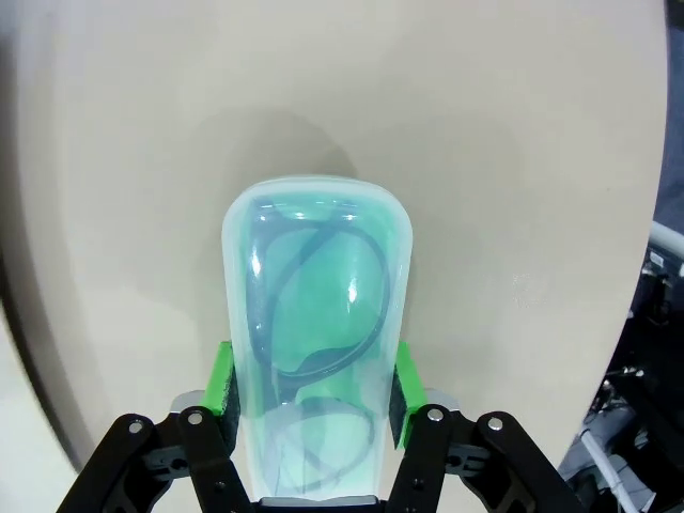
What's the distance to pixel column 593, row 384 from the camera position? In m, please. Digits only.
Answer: 0.205
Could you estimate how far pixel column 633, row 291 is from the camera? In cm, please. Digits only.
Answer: 18.1
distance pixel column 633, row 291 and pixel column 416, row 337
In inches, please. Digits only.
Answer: 5.3
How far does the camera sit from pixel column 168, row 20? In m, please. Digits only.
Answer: 0.125
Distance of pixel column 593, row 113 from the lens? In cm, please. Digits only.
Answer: 14.6
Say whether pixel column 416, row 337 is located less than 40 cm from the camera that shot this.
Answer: yes
